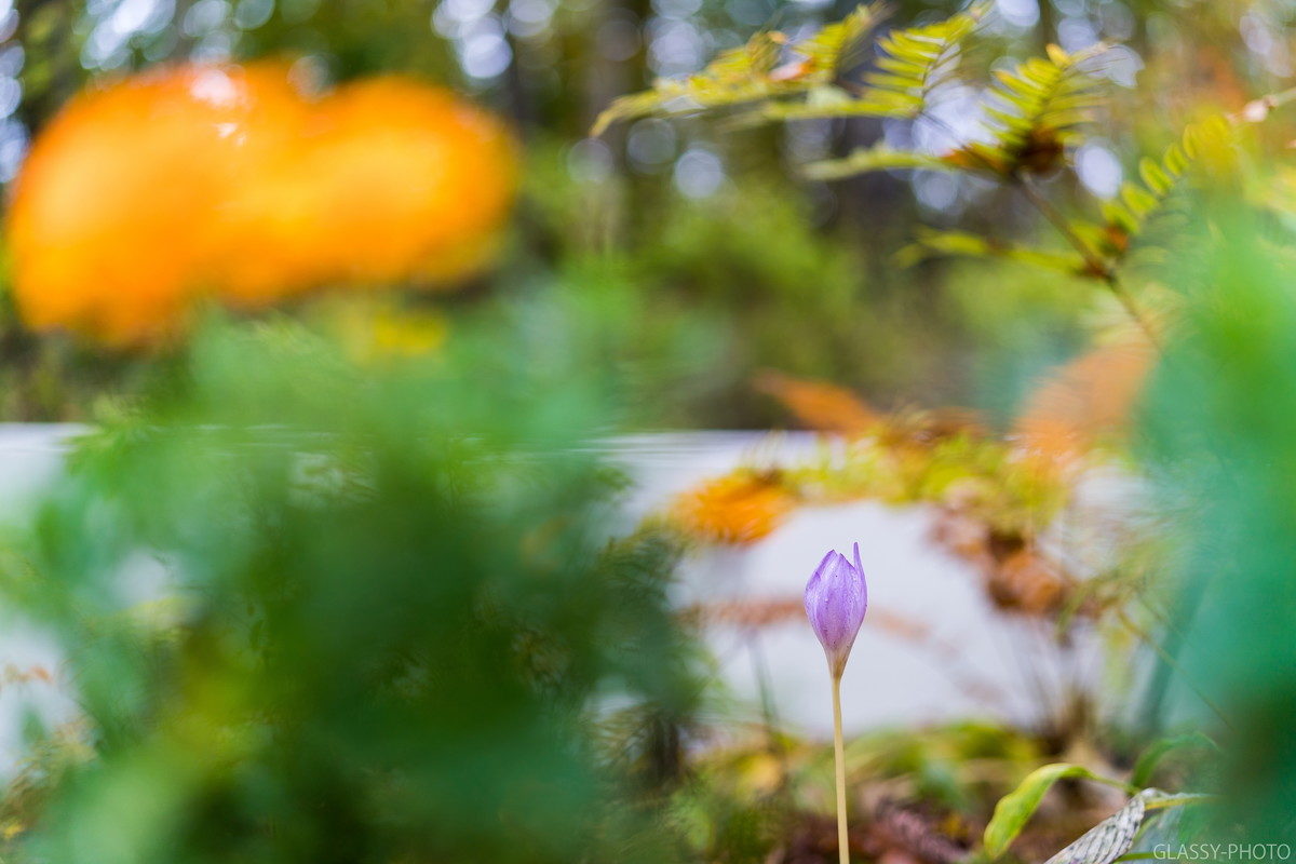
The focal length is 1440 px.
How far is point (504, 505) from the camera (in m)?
0.489
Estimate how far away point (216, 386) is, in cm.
48.7
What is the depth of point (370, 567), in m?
0.481
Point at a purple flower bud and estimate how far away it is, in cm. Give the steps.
Pixel: (837, 605)
Edges: (834, 676), (838, 552)
Span in the image = √((838 − 834)² + (676 − 552)²) = 124 px
Physical span ≈ 3.9 cm
Depth = focal length × physical span ÷ span in the image = 1440 × 3.9 ÷ 124 = 45.3 cm
